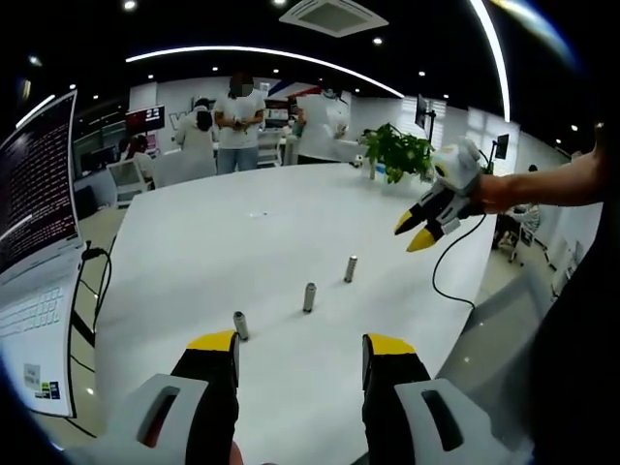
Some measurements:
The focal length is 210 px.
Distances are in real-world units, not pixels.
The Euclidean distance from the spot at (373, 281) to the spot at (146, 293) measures 45.4 centimetres.
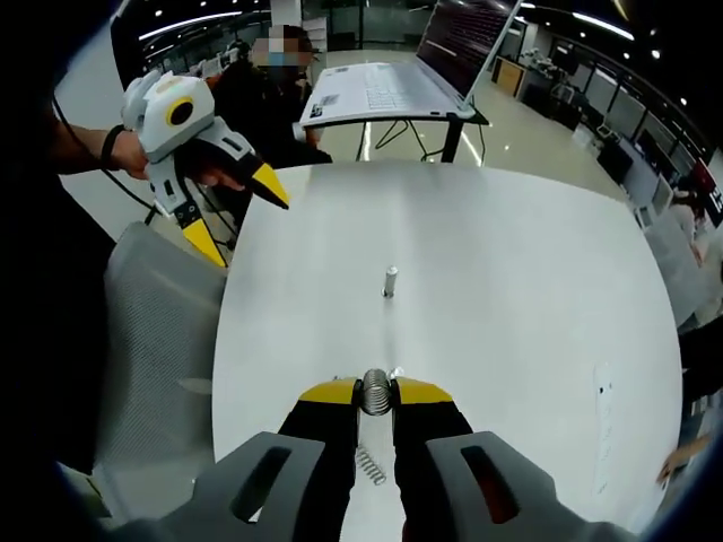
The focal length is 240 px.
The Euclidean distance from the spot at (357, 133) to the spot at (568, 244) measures 206.1 centimetres.
